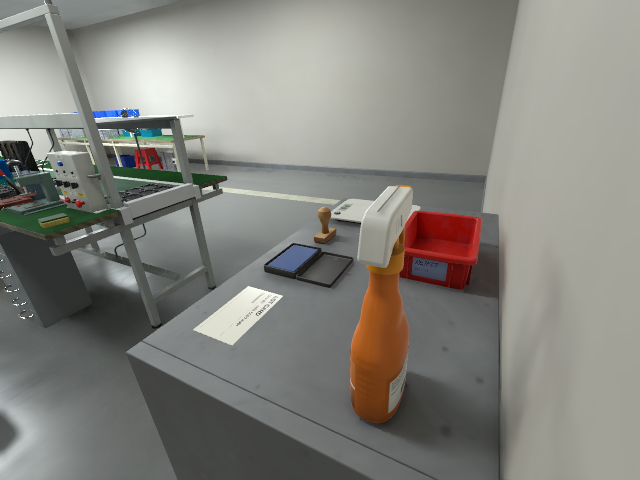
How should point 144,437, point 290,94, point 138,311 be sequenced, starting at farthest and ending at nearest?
1. point 290,94
2. point 138,311
3. point 144,437

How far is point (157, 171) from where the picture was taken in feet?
7.751

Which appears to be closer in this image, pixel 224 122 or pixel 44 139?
pixel 224 122

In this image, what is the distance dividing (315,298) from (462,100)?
456.8cm

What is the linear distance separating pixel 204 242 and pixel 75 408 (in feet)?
3.471

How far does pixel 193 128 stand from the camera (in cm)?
657.3

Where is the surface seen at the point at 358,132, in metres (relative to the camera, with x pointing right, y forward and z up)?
(0.621, 4.973, 1.734)

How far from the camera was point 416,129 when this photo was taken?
4558 millimetres

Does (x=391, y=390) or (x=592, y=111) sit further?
(x=391, y=390)

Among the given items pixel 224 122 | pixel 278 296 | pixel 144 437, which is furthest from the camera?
pixel 224 122

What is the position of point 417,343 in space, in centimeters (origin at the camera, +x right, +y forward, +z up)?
(13.0, 41.1, -13.8)

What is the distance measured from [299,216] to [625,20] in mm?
3346

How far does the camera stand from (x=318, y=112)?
5.152 meters

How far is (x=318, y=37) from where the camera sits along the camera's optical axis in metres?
4.688

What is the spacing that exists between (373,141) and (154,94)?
16.597 feet

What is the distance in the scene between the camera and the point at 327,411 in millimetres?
328

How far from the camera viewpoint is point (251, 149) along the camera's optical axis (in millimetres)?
6086

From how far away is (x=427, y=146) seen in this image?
4579 millimetres

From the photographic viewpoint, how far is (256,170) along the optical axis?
19.423 ft

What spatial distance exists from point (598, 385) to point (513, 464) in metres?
0.162

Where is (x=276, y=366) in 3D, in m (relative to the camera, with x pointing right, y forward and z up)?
(-0.054, 0.386, -0.158)

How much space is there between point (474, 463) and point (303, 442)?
15.6 centimetres

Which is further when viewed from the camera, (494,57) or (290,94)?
(290,94)
